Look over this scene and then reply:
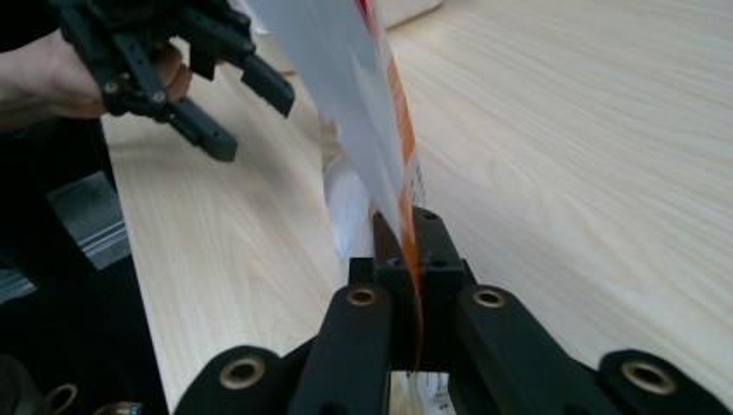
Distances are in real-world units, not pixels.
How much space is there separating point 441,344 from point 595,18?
408mm

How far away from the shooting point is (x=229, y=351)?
0.196 ft

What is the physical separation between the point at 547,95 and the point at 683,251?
15.3 centimetres

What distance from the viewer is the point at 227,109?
0.377 m

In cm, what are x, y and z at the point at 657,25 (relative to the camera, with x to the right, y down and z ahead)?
(26.4, -16.5, 33.7)

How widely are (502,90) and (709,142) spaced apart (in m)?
0.143

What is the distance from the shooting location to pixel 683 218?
0.705ft

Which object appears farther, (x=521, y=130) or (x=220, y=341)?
(x=521, y=130)

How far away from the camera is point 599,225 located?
0.727 ft

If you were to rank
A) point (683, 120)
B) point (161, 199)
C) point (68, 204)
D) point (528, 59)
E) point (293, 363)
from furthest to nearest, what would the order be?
point (68, 204)
point (528, 59)
point (161, 199)
point (683, 120)
point (293, 363)

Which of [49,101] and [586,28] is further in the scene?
[586,28]

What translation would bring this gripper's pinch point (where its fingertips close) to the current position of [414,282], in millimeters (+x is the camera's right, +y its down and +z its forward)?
(1, 9, -37)

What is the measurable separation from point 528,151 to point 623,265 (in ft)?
0.327

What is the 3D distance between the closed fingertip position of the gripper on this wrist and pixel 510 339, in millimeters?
56

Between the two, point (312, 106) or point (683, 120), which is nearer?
point (683, 120)

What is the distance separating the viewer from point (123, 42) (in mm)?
212

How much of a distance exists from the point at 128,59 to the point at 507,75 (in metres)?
0.286

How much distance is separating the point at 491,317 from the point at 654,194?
0.225 meters

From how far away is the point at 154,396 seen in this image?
29.8 centimetres

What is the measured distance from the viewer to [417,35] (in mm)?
402

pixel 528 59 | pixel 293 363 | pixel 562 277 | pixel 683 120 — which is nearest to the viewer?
pixel 293 363

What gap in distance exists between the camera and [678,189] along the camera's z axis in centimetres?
22.7

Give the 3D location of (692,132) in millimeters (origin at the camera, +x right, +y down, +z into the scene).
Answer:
(222, -51, 253)

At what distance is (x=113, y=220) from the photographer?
1.305 metres

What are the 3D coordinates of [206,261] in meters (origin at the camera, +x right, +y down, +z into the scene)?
(-0.110, 0.038, 0.258)

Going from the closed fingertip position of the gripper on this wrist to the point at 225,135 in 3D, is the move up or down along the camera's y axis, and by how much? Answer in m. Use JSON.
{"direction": "up", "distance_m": 0.047}

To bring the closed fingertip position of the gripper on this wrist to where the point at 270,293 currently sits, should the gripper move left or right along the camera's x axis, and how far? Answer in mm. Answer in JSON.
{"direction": "left", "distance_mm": 68}
